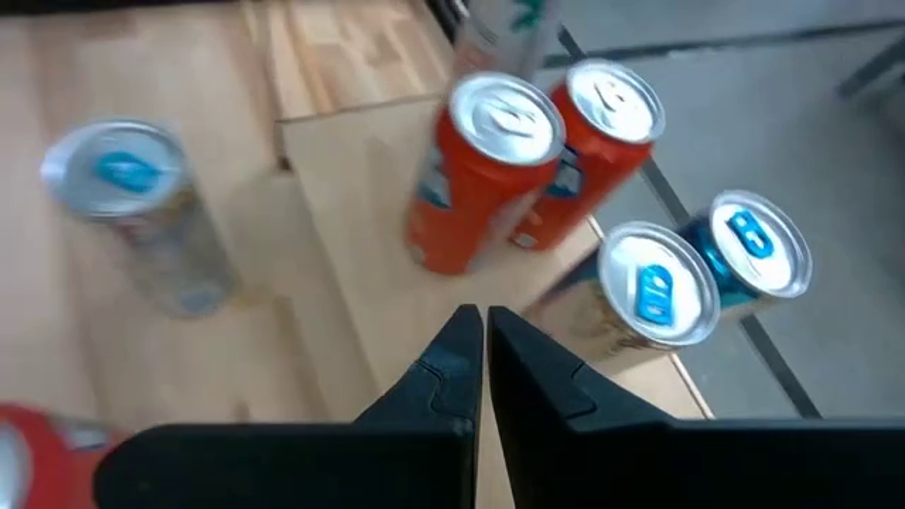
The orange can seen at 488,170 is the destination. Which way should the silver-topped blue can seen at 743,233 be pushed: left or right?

left

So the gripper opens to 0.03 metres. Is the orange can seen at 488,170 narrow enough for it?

no

